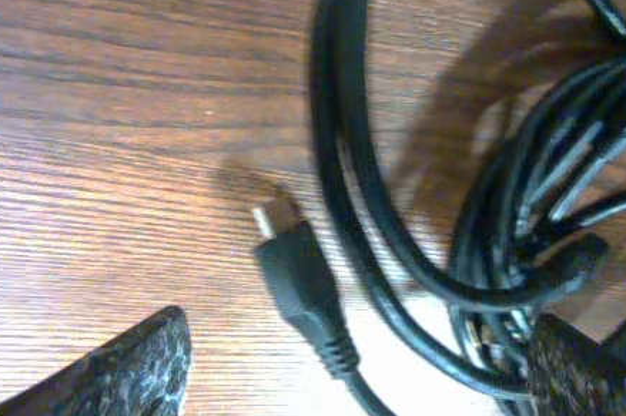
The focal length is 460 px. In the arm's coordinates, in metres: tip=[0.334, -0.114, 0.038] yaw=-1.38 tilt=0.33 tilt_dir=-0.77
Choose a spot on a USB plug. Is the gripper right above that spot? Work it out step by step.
USB plug: at (285, 245)
Where the gripper would land: (326, 249)
Offset right in the image ≈ -0.012 m
Offset up in the image ≈ 0.003 m
Image right, in the arm's axes = (cos(yaw), sin(yaw)) = (cos(-1.38), sin(-1.38)) = (0.190, -0.982)
Image up, in the arm's axes = (-sin(yaw), cos(yaw)) = (0.982, 0.190)
Move = offset right * image right + offset up * image up = -0.012 * (0.190, -0.982) + 0.003 * (0.982, 0.190) = (0.001, 0.012) m
Target = tip + move = (0.334, -0.114) + (0.001, 0.012) = (0.335, -0.102) m
Distance to move = sqrt(0.001^2 + 0.012^2) = 0.012 m
Lined up (within 0.02 m)? 0.012 < 0.02, so yes
